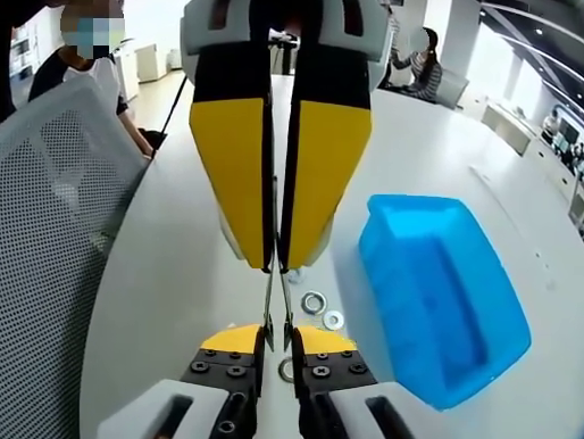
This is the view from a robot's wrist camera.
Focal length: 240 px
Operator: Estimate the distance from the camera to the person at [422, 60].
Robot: 147.5 cm.
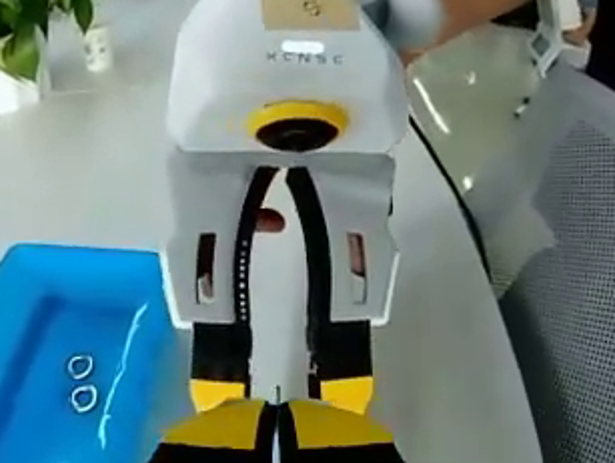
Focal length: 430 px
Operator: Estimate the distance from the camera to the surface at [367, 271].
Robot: 16.2 cm.
